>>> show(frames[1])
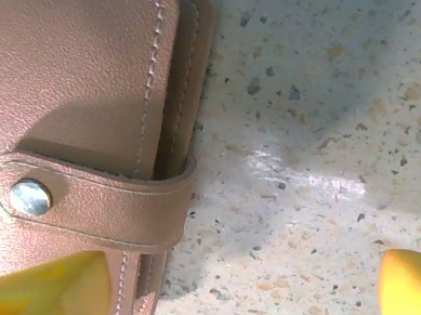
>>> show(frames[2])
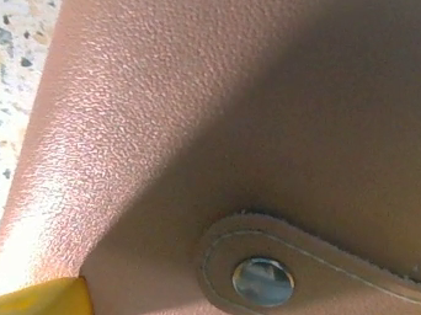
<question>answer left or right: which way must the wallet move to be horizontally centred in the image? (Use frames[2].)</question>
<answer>Left</answer>
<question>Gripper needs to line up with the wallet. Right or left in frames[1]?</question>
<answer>Left</answer>
